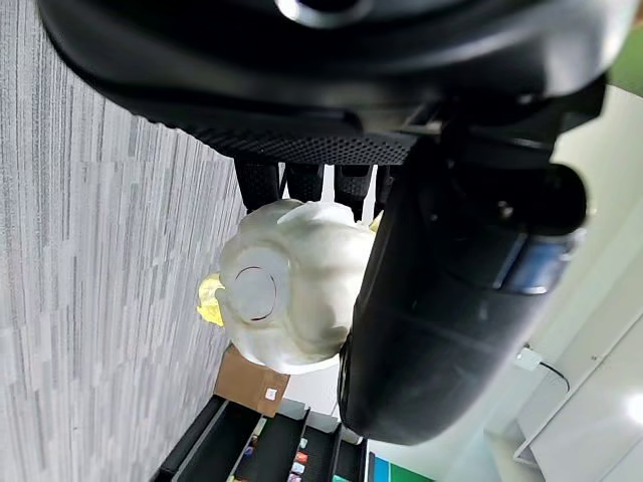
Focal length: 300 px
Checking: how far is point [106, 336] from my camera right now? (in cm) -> 123.8 cm.
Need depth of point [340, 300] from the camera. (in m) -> 0.116 m.
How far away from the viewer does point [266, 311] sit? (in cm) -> 11.9 cm.
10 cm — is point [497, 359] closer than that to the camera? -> Yes.
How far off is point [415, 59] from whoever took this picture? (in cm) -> 4.7 cm.
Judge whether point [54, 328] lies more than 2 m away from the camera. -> No.
